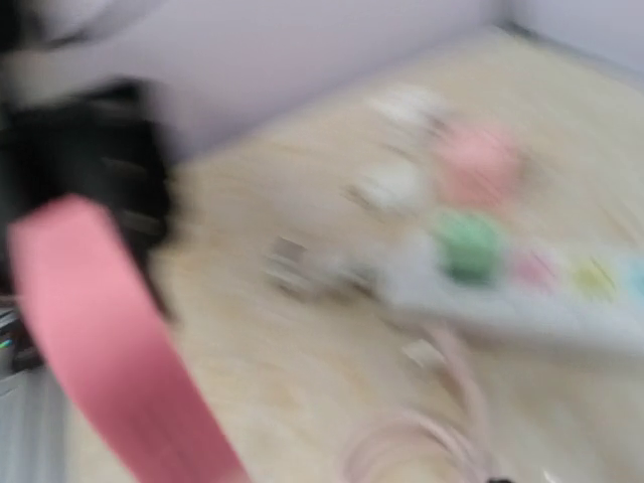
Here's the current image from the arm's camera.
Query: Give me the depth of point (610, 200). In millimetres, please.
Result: around 401 millimetres
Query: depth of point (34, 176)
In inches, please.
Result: around 6.2 inches
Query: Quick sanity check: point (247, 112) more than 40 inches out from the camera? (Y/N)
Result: N
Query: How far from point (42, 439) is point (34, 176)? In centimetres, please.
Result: around 33.0 centimetres
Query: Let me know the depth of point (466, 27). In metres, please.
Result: around 0.812 metres
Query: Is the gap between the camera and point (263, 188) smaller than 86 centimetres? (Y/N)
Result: Y
